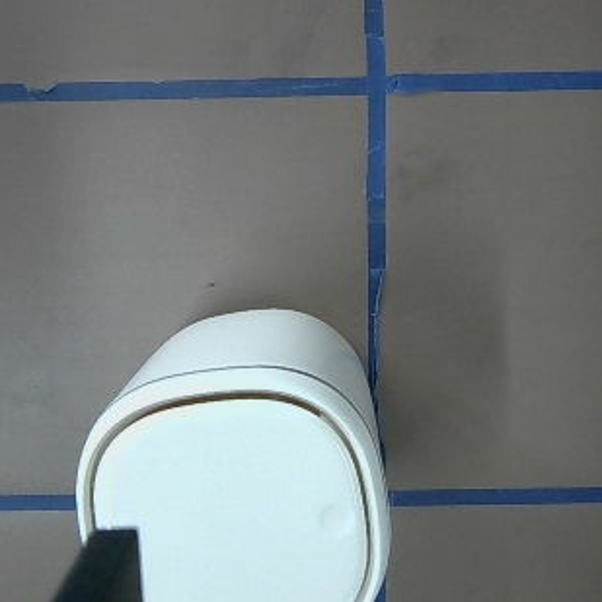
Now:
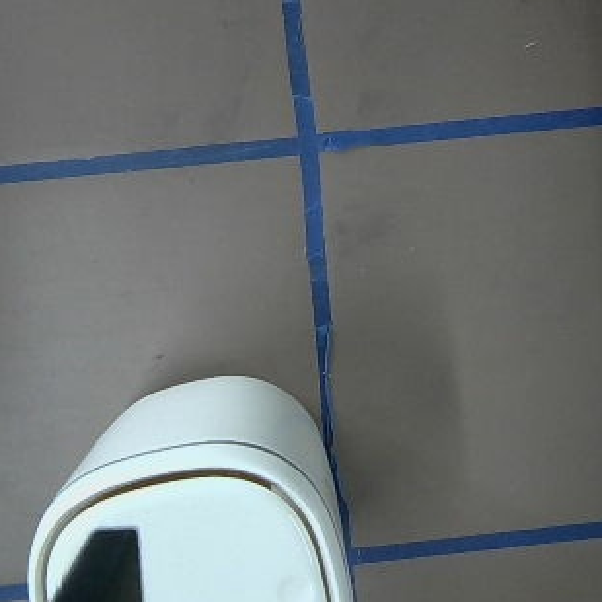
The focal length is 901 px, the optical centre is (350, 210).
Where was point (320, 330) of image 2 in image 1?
[373, 271]
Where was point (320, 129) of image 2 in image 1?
[390, 70]
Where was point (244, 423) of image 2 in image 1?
[296, 352]
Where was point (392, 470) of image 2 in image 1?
[433, 417]
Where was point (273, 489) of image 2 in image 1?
[322, 417]
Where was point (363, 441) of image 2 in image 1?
[406, 386]
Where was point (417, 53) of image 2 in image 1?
[495, 0]
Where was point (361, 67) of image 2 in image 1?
[437, 10]
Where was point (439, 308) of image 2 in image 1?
[494, 260]
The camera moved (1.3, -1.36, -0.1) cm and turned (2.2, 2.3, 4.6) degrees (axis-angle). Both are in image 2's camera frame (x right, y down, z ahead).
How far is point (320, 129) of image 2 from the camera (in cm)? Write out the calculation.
In image 1: (390, 70)
Lens distortion: small
Corrected for the turn = (390, 70) rotated by (-2.2, -2.3, -4.6) degrees = (344, 104)
Parallax in y = 104 − 129 = -25 px
Pixels from centre = 104 − 210 = -106 px
Depth = (focal length × move down − pixels from centre × move ahead) ÷ parallax = (901 × (-1.36) − (-106) × (-0.1)) ÷ (-25) = (-1225.36 − 10.6) ÷ (-25) = -1235.96 ÷ (-25) = 49.4 cm
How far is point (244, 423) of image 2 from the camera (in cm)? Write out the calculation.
In image 1: (296, 352)
Lens distortion: small
Corrected for the turn = (296, 352) rotated by (-2.2, -2.3, -4.6) degrees = (272, 394)
Parallax in y = 394 − 423 = -29 px
Pixels from centre = 394 − 210 = 184 px
Depth = (focal length × move down − pixels from centre × move ahead) ÷ parallax = (901 × (-1.36) − 184 × (-0.1)) ÷ (-29) = (-1225.36 − (-18.4)) ÷ (-29) = -1206.96 ÷ (-29) = 41.6 cm
